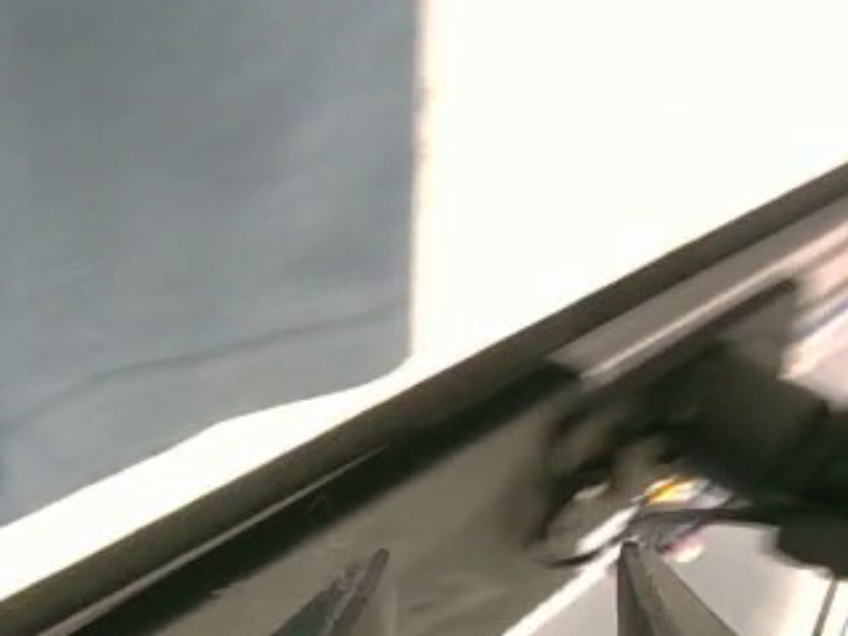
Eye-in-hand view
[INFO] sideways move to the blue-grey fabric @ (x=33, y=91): Left: 0.091 metres.
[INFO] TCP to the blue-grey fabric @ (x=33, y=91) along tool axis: 0.101 metres.
